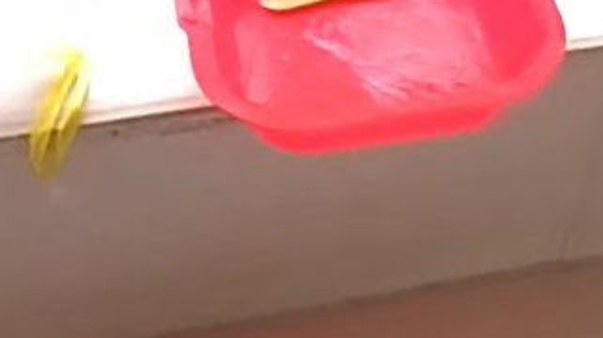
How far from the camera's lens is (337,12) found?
2.051 feet

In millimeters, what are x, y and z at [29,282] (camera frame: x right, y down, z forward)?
(-179, 75, 748)

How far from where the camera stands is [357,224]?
71.0 centimetres

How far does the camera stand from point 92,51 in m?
0.635

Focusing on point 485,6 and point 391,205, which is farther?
point 391,205

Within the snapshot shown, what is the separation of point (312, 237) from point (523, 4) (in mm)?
219

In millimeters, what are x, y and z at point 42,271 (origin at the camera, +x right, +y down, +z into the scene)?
(-169, 67, 742)

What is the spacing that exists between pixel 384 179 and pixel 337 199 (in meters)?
0.032

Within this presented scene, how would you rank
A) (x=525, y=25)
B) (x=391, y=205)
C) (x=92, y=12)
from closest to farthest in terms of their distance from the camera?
(x=525, y=25), (x=92, y=12), (x=391, y=205)

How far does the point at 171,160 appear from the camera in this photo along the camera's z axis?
68.4 centimetres

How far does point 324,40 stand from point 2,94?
0.586 ft

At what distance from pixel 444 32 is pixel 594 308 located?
0.957ft

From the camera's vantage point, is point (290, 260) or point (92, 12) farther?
point (290, 260)

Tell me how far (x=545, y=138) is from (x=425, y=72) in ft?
0.422

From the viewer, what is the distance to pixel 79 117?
1.908 feet

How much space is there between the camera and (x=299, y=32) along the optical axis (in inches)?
24.27

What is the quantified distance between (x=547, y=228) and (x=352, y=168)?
153 millimetres

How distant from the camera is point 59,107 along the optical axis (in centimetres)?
58.9

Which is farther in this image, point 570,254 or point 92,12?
point 570,254

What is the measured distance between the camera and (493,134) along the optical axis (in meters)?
0.689

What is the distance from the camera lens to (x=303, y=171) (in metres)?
0.687

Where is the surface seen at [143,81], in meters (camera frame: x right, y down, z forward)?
(-0.090, -0.050, 0.643)

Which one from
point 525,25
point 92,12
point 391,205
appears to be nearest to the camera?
point 525,25
